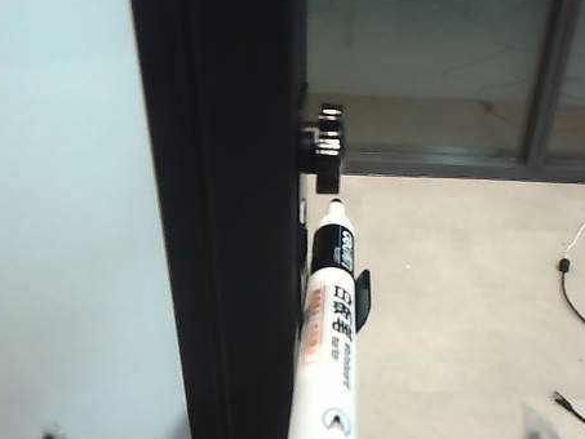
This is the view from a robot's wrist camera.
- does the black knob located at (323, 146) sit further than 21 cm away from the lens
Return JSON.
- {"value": false}
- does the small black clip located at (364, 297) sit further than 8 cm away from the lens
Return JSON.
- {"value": true}
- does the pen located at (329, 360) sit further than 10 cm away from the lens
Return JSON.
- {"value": true}
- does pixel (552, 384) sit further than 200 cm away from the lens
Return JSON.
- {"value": false}
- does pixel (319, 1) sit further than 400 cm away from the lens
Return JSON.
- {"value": false}
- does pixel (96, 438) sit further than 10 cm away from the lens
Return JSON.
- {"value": true}
